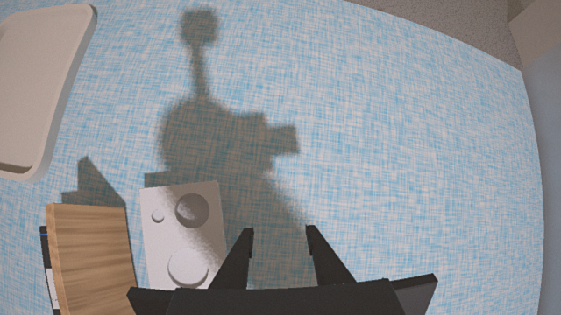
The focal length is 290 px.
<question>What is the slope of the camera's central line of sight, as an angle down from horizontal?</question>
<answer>Around 73 degrees</answer>
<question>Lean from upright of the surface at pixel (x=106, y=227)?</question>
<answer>Around 26 degrees</answer>
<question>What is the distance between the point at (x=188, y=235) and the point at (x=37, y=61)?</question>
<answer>Around 11.3 inches</answer>
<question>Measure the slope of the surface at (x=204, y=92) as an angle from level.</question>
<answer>Around 0 degrees</answer>
